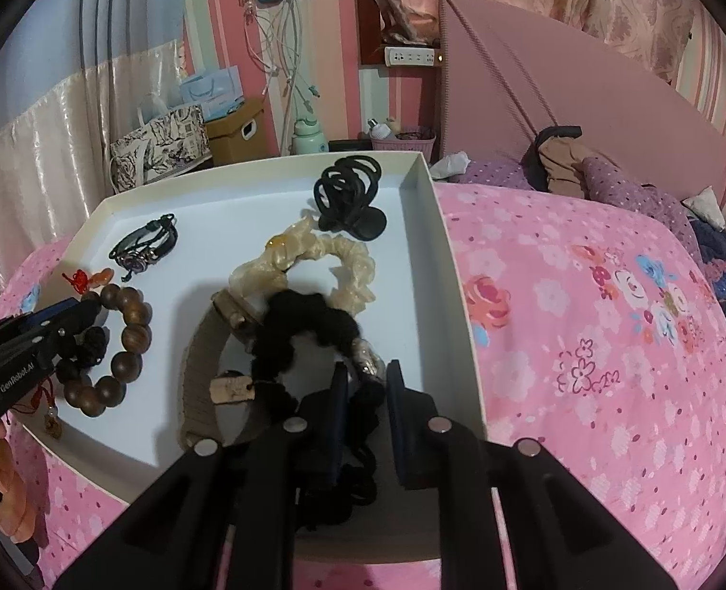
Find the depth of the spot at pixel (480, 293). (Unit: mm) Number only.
160
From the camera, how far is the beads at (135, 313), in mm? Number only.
147
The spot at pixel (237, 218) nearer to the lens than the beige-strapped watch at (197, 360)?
Nope
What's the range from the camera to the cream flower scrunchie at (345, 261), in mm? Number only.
173
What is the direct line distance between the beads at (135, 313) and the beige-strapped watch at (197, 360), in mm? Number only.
70
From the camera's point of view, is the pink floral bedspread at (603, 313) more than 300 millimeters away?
Nope
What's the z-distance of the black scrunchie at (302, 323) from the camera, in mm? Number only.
133
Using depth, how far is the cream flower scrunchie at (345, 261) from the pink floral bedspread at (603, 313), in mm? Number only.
169
